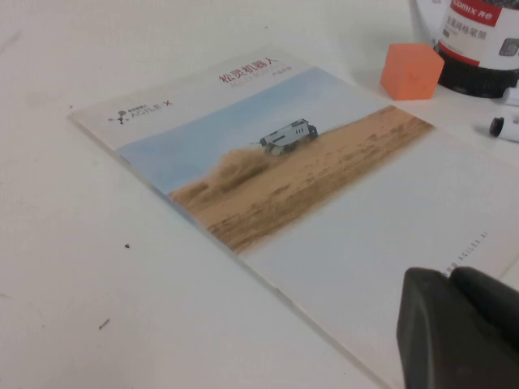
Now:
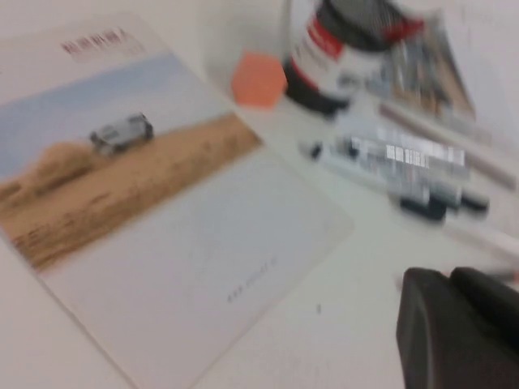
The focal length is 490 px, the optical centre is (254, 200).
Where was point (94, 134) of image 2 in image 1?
[263, 140]
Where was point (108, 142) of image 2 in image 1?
[277, 144]
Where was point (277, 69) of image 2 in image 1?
[431, 53]
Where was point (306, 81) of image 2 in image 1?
[465, 62]
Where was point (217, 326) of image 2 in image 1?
hidden
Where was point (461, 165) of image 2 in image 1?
out of view
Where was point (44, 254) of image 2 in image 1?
[239, 240]
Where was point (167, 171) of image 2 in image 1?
[339, 161]
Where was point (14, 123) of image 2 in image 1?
[191, 139]
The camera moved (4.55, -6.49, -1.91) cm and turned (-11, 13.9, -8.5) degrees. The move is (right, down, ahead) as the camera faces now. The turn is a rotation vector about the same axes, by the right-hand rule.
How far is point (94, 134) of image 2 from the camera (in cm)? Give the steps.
Match in image 1: (263, 140)
Lens distortion: small
Without the rotation = (263, 140) rotated by (11, -13.9, 8.5) degrees = (157, 31)
Disparity in y = 31 - 134 = -103 px
Pixels from centre = 31 - 200 = -169 px
Depth = (focal length · move down - pixels from centre · move ahead) / disparity = (490 · (-6.49) - (-169) · (-1.91)) / (-103) = (-3180.1 - 322.79) / (-103) = -3502.89 / (-103) = 34.0 cm
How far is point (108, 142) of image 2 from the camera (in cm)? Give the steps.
Match in image 1: (277, 144)
Lens distortion: small
Without the rotation = (277, 144) rotated by (11, -13.9, 8.5) degrees = (171, 39)
Disparity in y = 39 - 142 = -103 px
Pixels from centre = 39 - 200 = -161 px
Depth = (focal length · move down - pixels from centre · move ahead) / disparity = (490 · (-6.49) - (-161) · (-1.91)) / (-103) = (-3180.1 - 307.51) / (-103) = -3487.61 / (-103) = 33.9 cm
